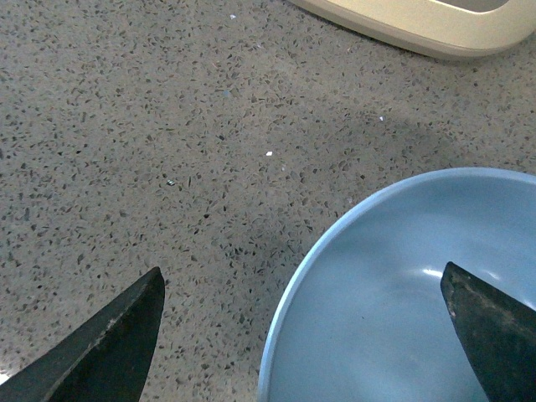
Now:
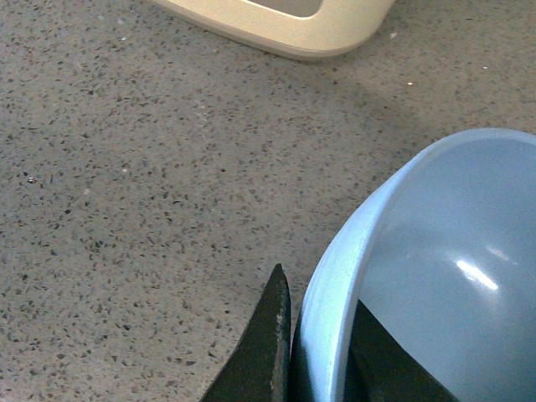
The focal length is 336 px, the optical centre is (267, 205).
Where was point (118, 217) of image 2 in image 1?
[257, 223]
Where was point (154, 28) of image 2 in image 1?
[285, 26]
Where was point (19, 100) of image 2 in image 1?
[156, 100]
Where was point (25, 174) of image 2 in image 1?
[164, 176]
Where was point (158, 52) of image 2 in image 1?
[291, 51]
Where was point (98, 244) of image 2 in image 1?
[238, 251]
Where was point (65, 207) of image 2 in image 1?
[204, 211]
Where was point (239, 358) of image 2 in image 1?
on the gripper
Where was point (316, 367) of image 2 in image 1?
moved
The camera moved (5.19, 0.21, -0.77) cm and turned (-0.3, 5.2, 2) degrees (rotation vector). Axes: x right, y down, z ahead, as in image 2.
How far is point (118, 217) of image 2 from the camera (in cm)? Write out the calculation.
Match in image 1: (257, 223)
Lens distortion: small
Corrected for the turn = (257, 223) rotated by (0.3, -5.2, -2) degrees = (227, 222)
Disparity in x = 227 - 118 = 109 px
Pixels from centre = 227 - 267 = -40 px
Depth = (focal length · move right - pixels from centre · move ahead) / disparity = (336 · 5.19 - (-40) · (-0.77)) / 109 = (1743.84 - 30.8) / 109 = 1713.04 / 109 = 15.7 cm
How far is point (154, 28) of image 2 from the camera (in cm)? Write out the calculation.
Match in image 1: (285, 26)
Lens distortion: small
Corrected for the turn = (285, 26) rotated by (0.3, -5.2, -2) degrees = (248, 24)
Disparity in x = 248 - 154 = 94 px
Pixels from centre = 248 - 267 = -19 px
Depth = (focal length · move right - pixels from centre · move ahead) / disparity = (336 · 5.19 - (-19) · (-0.77)) / 94 = (1743.84 - 14.63) / 94 = 1729.21 / 94 = 18.4 cm
